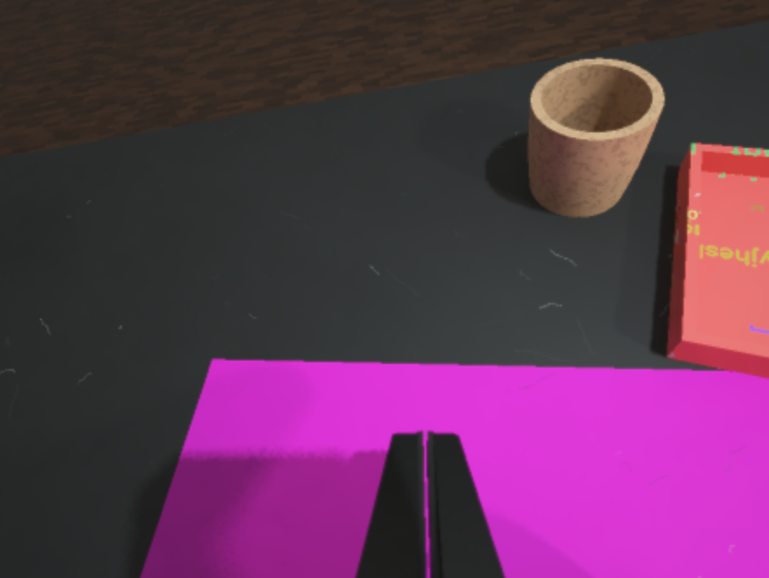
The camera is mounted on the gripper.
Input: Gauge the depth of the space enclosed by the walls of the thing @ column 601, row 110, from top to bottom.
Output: around 3.9 cm
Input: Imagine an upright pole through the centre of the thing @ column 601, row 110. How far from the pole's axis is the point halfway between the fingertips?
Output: around 13.3 cm
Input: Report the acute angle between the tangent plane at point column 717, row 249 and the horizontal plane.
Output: around 0 deg
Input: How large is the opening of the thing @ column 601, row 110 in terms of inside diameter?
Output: around 3.7 cm
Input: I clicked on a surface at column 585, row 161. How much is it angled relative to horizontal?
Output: around 89 deg
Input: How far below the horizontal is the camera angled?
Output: around 56 deg
